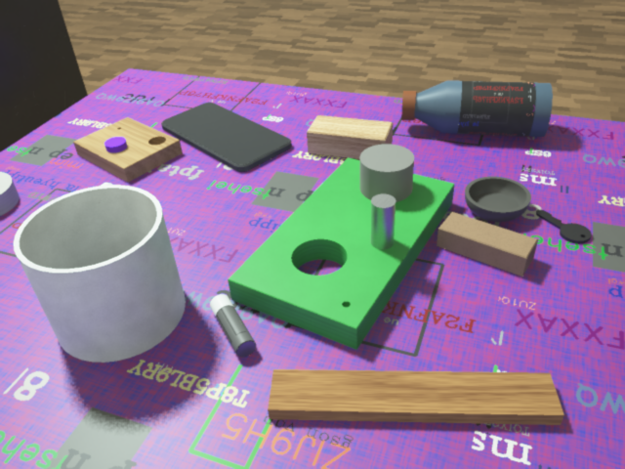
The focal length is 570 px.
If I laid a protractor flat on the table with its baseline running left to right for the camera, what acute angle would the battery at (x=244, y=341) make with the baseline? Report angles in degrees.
About 62°
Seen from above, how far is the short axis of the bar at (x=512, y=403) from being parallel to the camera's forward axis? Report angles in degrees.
About 3°
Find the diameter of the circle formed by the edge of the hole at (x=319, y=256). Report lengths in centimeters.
About 4.1 cm
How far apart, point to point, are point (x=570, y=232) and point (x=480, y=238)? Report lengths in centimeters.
About 8.3 cm
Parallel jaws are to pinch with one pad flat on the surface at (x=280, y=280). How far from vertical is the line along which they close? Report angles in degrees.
About 0°
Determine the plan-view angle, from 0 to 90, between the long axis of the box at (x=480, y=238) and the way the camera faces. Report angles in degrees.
About 53°
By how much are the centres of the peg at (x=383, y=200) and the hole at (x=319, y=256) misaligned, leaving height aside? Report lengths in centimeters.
About 5.0 cm
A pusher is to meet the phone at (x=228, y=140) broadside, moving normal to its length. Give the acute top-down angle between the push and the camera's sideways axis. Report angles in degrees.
About 42°
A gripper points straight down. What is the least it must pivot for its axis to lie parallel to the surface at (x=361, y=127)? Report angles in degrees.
About 90°
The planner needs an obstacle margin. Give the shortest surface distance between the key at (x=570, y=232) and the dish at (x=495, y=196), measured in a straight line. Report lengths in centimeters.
About 1.0 cm
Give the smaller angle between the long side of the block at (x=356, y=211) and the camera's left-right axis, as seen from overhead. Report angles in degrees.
About 60°
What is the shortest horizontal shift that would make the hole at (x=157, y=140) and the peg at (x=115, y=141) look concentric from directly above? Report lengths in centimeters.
About 4.0 cm
